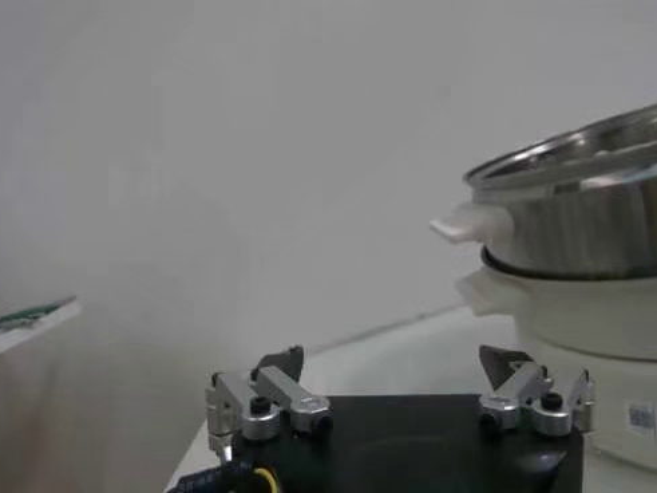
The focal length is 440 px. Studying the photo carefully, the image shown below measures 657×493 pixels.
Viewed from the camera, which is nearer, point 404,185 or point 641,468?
point 641,468

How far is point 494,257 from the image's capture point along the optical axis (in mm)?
344

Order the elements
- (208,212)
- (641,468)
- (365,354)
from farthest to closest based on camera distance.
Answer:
(208,212) → (365,354) → (641,468)

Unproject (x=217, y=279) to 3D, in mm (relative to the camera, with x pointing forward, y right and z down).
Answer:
(697, -169, 51)

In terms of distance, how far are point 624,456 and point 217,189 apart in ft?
1.908

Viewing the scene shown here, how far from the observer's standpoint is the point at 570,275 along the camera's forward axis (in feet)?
0.881

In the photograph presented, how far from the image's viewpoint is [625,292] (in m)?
0.244

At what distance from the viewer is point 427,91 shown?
634 mm

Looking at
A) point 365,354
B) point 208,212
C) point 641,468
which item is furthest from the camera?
point 208,212

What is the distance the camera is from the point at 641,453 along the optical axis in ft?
0.864

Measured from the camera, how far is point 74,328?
2.369 ft

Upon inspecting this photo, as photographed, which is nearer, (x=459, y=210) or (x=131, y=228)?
(x=459, y=210)

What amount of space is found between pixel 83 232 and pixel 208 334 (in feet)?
0.786

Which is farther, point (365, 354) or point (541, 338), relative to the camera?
point (365, 354)

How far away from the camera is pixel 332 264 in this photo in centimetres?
68.5

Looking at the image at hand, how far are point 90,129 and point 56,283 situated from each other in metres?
0.241

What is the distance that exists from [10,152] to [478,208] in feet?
2.232

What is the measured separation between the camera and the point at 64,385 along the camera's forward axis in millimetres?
740

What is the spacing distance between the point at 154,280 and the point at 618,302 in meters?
0.632

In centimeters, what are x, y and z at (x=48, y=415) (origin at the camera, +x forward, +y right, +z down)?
(75.1, -45.5, 27.7)

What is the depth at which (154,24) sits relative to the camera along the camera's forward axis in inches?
25.03

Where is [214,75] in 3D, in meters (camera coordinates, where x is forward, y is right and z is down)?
(0.644, -0.160, -0.242)

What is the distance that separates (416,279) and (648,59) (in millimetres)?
467
